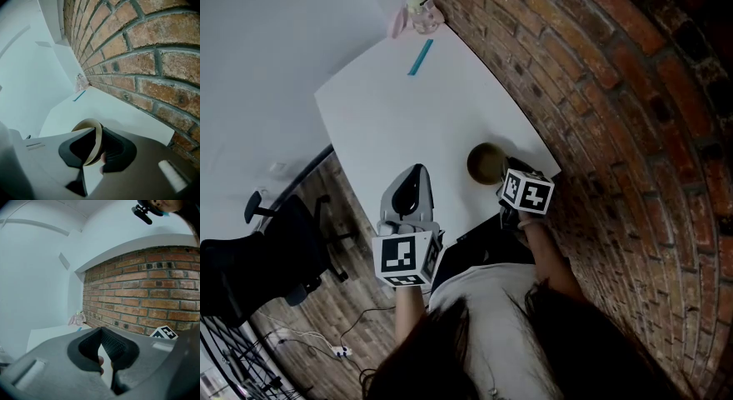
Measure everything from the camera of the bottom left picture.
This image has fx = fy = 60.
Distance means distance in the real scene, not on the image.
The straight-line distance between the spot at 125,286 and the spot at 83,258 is 51 centimetres.
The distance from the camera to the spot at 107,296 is 51 centimetres.
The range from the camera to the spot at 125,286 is 40 centimetres.
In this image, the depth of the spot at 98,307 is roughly 57 centimetres.
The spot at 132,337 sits 7 centimetres from the camera.
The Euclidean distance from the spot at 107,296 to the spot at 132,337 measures 45 centimetres.
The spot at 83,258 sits 52 centimetres from the camera.
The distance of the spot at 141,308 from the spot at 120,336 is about 33 centimetres.
